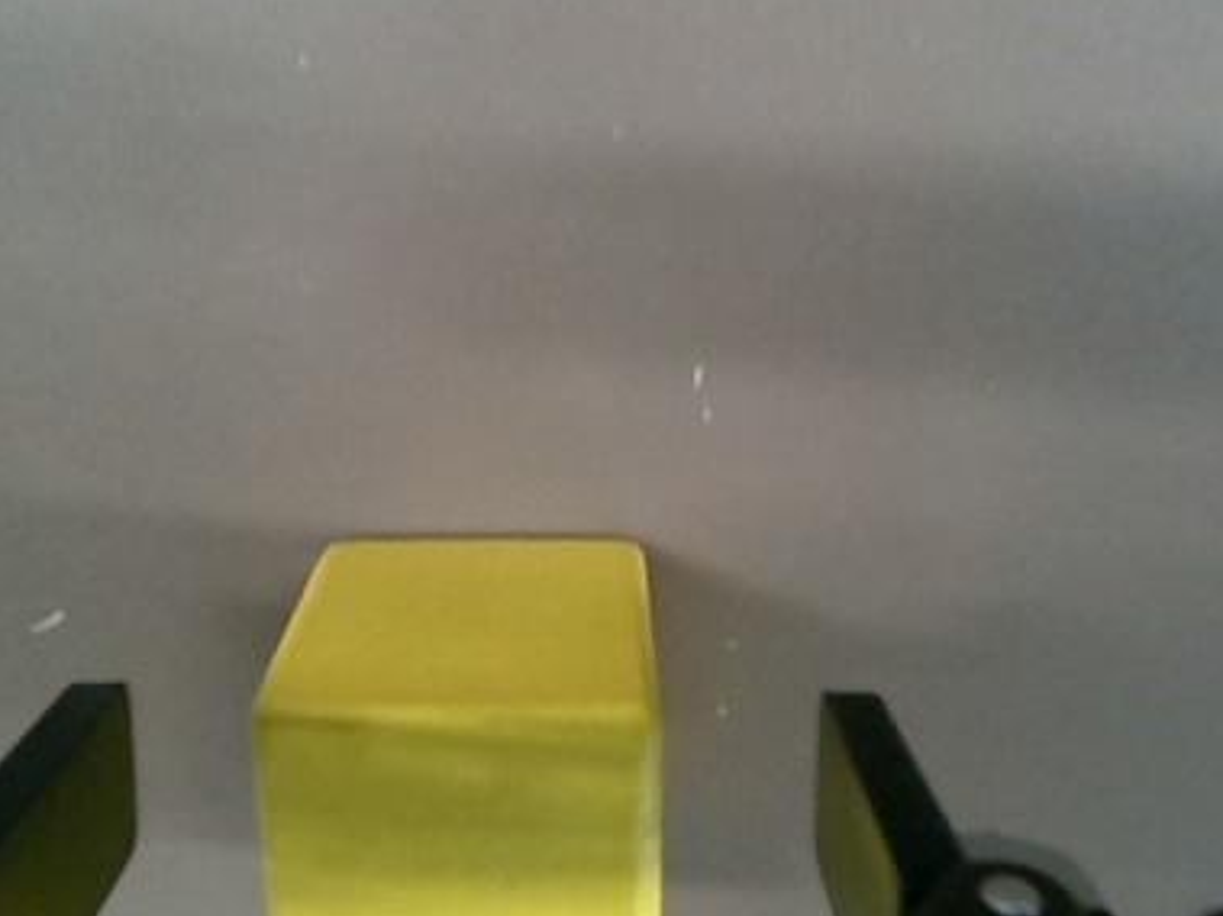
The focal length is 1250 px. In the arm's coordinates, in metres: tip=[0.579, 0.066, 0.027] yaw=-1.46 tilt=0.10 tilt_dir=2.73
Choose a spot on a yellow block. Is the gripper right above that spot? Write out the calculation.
Yellow block: pixel (463, 788)
Going straight down, the gripper lands at: (487, 730)
Gap right in the picture ~ -0.002 m
Gap up in the picture ~ 0.001 m
Picture right, in the arm's axes = (cos(yaw), sin(yaw)) = (cos(-1.46), sin(-1.46)) = (0.111, -0.994)
Picture up, in the arm's axes = (-sin(yaw), cos(yaw)) = (0.994, 0.111)
Move = gap right * picture right + gap up * picture up = -0.002 * (0.111, -0.994) + 0.001 * (0.994, 0.111) = (0.001, 0.002) m
New position = tip + move = (0.579, 0.066) + (0.001, 0.002) = (0.580, 0.068) m
Length of the move = sqrt(0.001**2 + 0.002**2) = 0.002 m
Lined up (within 0.02 m)? 0.002 < 0.02, so yes
